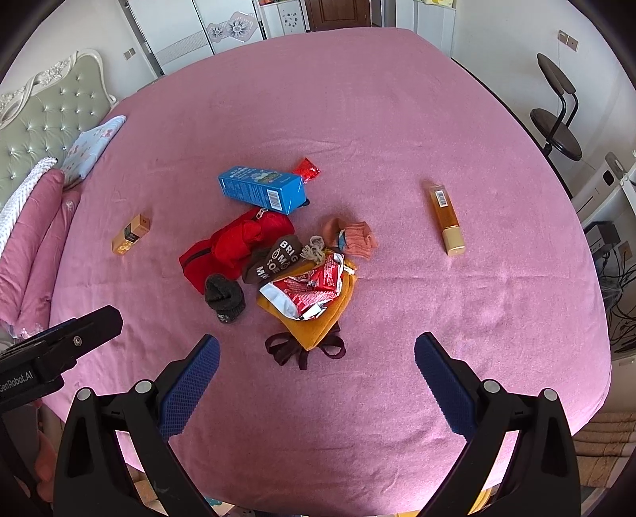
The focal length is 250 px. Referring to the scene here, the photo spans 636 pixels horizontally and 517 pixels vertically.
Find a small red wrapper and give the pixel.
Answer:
[307,170]

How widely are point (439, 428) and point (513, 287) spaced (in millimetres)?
241

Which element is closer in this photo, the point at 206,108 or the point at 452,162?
the point at 452,162

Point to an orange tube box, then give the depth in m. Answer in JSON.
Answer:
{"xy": [446, 219], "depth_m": 0.334}

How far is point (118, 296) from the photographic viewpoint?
41.9 centimetres

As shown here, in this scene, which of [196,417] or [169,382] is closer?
[169,382]

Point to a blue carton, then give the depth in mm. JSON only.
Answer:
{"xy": [262, 191], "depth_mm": 351}

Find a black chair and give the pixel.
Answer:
(557, 127)

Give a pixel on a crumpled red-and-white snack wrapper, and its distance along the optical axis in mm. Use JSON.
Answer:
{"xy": [308, 292], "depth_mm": 273}

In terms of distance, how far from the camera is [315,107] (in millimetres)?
528

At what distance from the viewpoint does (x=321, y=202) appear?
408mm

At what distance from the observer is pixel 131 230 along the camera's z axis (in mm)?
440

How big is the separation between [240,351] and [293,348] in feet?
0.295

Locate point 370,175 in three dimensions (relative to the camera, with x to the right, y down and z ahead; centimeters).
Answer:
(9.9, -16.7, 41.6)

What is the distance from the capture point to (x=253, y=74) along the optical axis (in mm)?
703

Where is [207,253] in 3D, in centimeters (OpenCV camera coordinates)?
(-17.4, -2.2, 36.2)

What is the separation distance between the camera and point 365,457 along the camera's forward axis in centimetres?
24.3

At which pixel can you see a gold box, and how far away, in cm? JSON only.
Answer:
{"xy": [130, 235], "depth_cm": 44.3}

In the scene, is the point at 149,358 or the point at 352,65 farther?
the point at 352,65

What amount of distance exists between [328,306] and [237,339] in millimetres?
156

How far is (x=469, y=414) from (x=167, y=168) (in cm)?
73.7

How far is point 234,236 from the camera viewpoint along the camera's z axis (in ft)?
1.138

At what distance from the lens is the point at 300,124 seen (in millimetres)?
506
